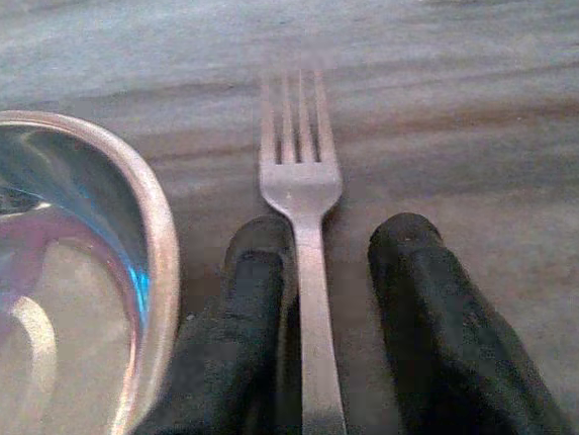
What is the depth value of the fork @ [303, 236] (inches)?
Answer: 4.2 in
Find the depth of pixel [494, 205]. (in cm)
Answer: 10.6 cm
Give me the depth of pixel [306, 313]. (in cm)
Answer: 9.0 cm
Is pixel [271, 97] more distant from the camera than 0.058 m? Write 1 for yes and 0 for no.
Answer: 1
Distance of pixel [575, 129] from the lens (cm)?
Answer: 11.6 cm
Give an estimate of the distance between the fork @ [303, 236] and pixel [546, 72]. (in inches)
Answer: 4.0 in
